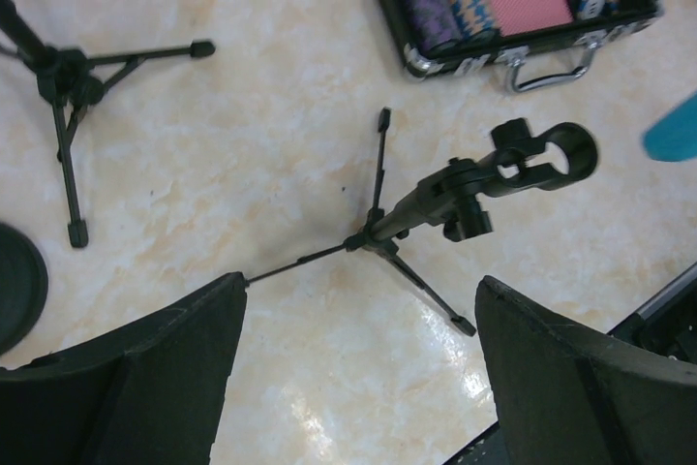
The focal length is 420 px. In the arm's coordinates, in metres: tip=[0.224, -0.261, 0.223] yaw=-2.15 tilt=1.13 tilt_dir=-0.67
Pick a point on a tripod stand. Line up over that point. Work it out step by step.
Tripod stand: at (63, 67)
Spot straight below the gripper: (305, 316)
Gap right in the image ≈ -0.173 m
Gap up in the image ≈ 0.155 m
Image right, in the arm's axes = (cos(yaw), sin(yaw)) = (cos(-2.15), sin(-2.15)) = (-0.547, -0.837)
Image up, in the arm's axes = (-sin(yaw), cos(yaw)) = (0.837, -0.547)
Move = gap right · image right + gap up · image up = -0.173 · (-0.547, -0.837) + 0.155 · (0.837, -0.547) = (0.224, 0.060) m
Target = tip + move = (0.224, -0.261) + (0.224, 0.060) = (0.448, -0.201) m
Length of the move = √(0.224² + 0.060²) = 0.232 m
Lined up already (within 0.02 m)? 0.232 ≥ 0.02, so no
